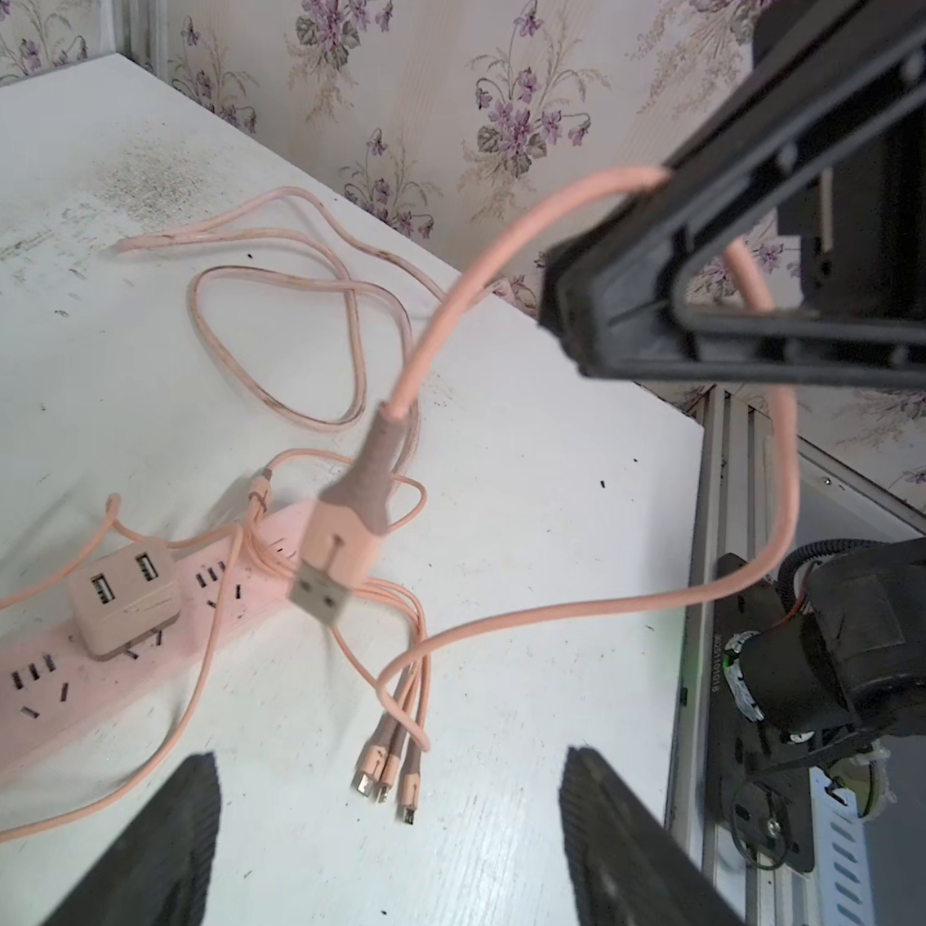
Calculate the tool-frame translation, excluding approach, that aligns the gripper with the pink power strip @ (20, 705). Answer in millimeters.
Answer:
Left: 159 millimeters; down: 101 millimeters
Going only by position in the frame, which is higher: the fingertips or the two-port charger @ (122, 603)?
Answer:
The two-port charger @ (122, 603)
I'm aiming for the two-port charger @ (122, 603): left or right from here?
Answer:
Left
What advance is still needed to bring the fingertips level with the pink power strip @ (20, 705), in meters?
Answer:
Approx. 0.103 meters
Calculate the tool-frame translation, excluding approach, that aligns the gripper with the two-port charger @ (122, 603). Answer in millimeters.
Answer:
Left: 112 millimeters; down: 60 millimeters
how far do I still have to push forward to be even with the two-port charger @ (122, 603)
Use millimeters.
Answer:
Approx. 115 millimeters
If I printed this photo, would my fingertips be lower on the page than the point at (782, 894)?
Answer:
No
